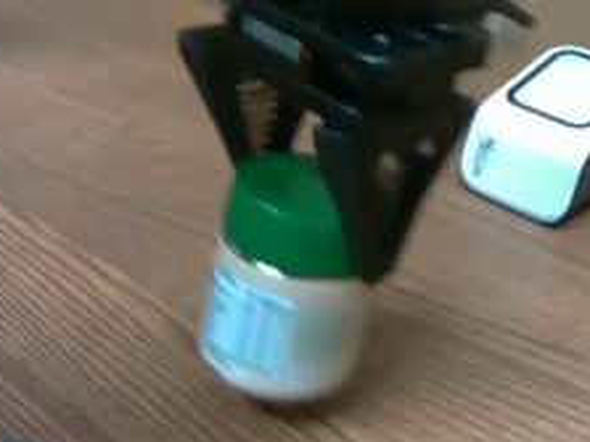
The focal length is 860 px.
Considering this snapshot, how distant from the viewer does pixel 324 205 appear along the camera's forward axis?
334 mm

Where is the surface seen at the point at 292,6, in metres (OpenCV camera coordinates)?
(0.000, -0.071, 0.291)

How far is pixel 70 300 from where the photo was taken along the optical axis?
0.46m

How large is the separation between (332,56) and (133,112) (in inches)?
16.41

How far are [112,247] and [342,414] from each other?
18.0cm

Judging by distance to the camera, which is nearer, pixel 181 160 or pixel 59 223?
pixel 59 223

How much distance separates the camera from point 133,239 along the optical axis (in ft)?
1.69

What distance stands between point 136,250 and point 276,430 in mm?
162

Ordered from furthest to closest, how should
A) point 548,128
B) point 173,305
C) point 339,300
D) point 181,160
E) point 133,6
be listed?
point 133,6, point 181,160, point 548,128, point 173,305, point 339,300

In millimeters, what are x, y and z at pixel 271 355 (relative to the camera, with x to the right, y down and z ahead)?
(-7, 52, 350)

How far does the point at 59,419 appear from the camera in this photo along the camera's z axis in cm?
38.5

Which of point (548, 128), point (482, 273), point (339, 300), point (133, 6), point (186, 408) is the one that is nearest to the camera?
point (339, 300)

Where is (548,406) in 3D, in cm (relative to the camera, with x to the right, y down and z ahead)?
(11.9, 8.8, 39.5)

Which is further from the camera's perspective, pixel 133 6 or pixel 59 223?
pixel 133 6

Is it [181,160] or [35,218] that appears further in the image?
[181,160]

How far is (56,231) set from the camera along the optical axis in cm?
51.7

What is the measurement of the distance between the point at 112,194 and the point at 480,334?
247 millimetres

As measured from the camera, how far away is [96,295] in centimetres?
46.6

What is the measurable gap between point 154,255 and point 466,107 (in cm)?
23.9

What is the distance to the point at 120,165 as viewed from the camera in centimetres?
59.7

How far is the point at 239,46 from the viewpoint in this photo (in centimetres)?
30.9

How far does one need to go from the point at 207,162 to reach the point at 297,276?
0.29m

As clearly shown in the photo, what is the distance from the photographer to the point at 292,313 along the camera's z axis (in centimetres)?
34.0
